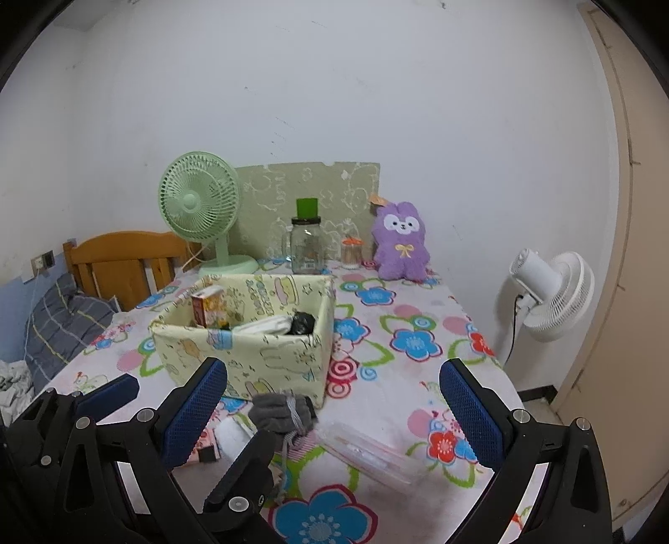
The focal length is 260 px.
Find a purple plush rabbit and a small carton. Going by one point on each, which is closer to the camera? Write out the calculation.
Purple plush rabbit: pixel (398, 229), depth ≈ 59.8 cm
Small carton: pixel (210, 310), depth ≈ 29.0 cm
Comparison: 29.0 < 59.8
Closer: small carton
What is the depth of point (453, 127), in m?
0.57
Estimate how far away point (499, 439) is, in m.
0.06
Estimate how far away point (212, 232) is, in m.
0.54
